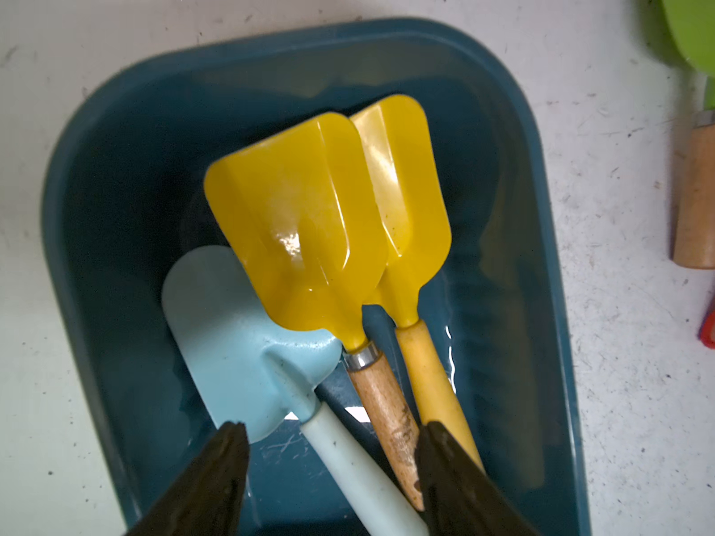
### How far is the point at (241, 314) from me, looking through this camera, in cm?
14.0cm.

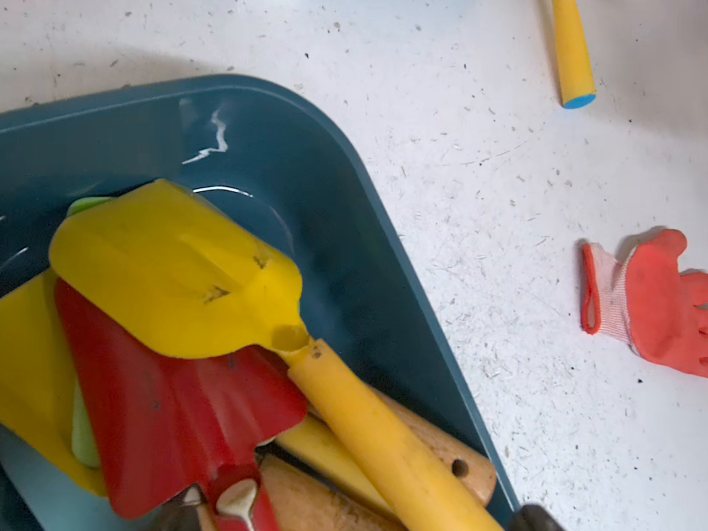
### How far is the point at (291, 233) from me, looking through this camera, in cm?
23.3cm.

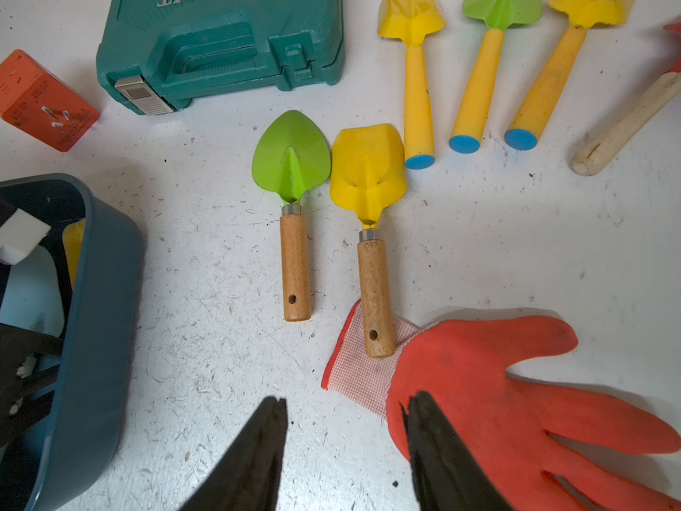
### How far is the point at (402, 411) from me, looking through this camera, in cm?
20.4cm.

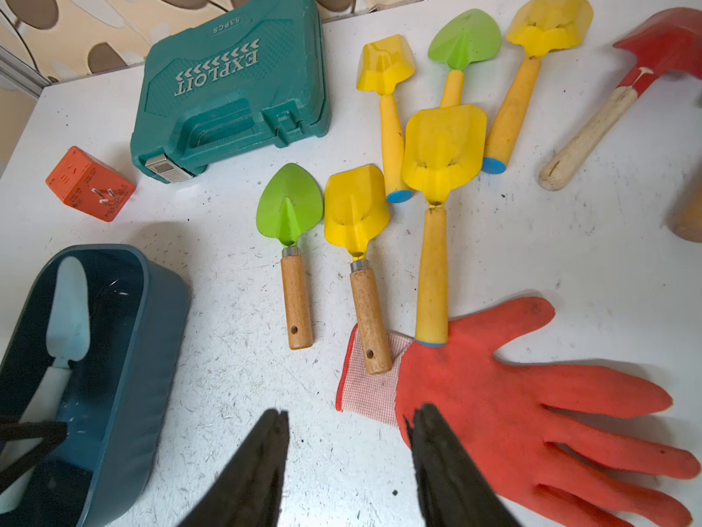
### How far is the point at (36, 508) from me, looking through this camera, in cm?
28.2cm.

